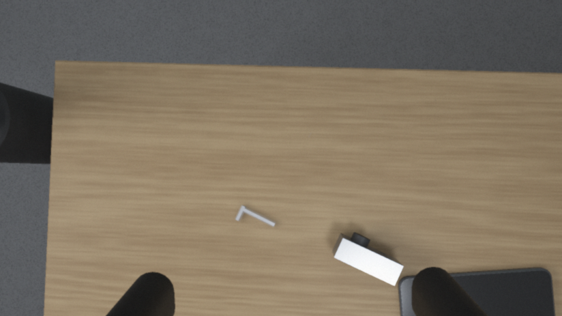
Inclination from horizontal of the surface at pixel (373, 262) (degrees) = 0°
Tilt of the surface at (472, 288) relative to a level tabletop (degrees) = 0°
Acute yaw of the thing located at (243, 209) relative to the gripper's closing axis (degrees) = 27°
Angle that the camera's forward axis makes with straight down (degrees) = 4°
